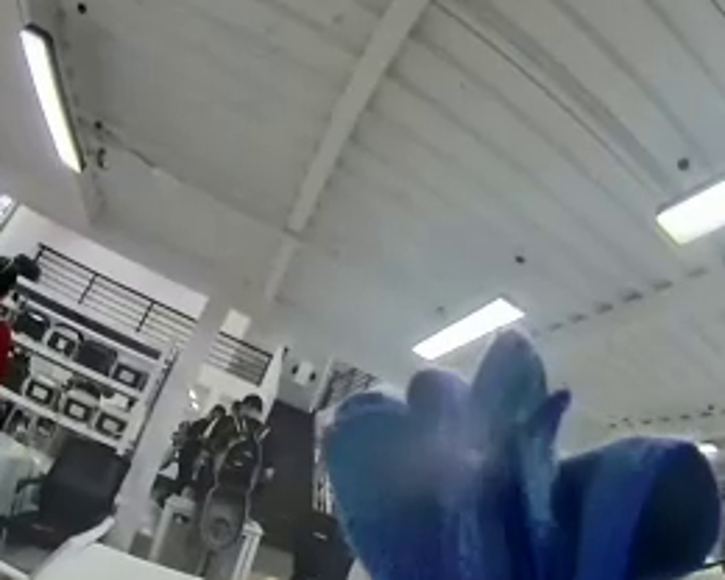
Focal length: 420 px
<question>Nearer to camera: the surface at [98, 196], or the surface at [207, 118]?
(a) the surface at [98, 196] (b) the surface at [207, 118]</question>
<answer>(b) the surface at [207, 118]</answer>
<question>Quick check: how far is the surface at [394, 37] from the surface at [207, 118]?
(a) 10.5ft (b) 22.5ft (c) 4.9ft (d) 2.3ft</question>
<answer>(c) 4.9ft</answer>
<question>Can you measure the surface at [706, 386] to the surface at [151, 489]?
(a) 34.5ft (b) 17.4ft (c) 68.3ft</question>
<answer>(b) 17.4ft</answer>
